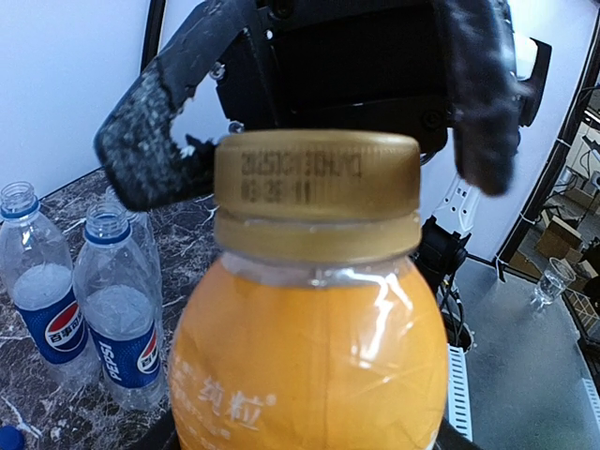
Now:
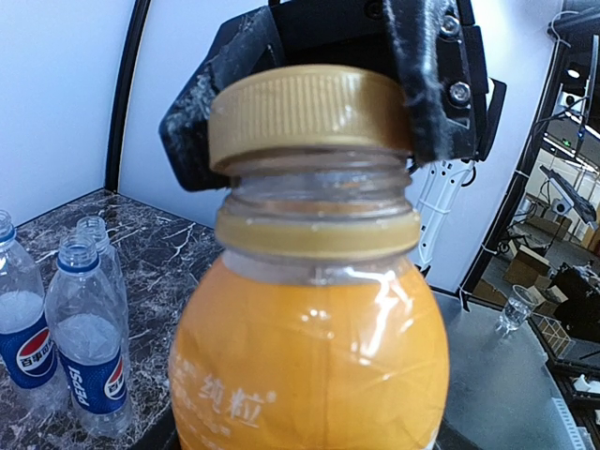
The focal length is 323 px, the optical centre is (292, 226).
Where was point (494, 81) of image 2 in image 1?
[538, 42]
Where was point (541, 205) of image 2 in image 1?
[581, 177]
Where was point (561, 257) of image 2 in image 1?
[592, 231]
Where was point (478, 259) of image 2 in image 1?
[516, 228]
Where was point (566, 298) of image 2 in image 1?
[596, 274]
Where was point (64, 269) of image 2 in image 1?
[92, 241]
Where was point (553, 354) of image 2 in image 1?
[585, 333]
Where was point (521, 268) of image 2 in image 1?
[553, 240]
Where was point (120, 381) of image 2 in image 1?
[154, 354]
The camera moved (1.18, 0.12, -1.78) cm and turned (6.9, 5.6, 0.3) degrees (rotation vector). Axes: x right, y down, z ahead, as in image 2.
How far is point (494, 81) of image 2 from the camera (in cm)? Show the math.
In image 1: (538, 42)
Lens distortion: too large to triangulate
Depth by eye: about 34.7 cm
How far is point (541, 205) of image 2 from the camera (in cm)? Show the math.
In image 1: (581, 177)
Lens distortion: too large to triangulate
Depth by eye: about 63.5 cm
